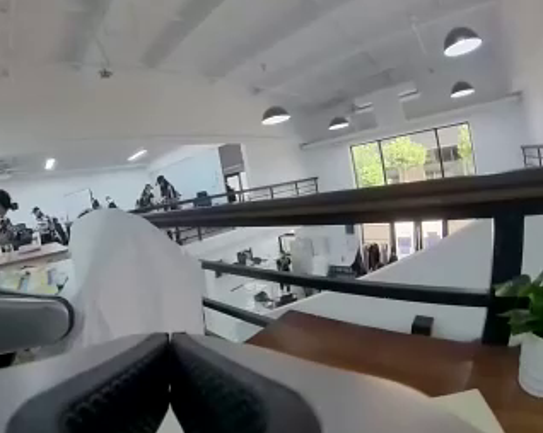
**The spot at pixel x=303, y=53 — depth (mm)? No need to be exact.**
The depth of the spot at pixel x=303, y=53 is 4335 mm.

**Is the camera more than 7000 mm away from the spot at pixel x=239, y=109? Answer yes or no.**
No

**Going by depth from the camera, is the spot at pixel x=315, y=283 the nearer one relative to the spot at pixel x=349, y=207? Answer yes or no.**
No

